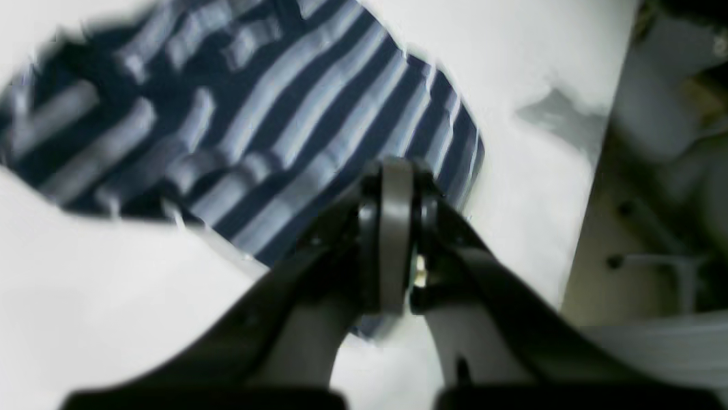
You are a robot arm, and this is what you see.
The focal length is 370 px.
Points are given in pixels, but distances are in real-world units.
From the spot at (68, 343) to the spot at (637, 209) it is 1969 millimeters.
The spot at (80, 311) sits 215 millimeters from the camera.
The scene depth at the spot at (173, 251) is 247 millimeters.
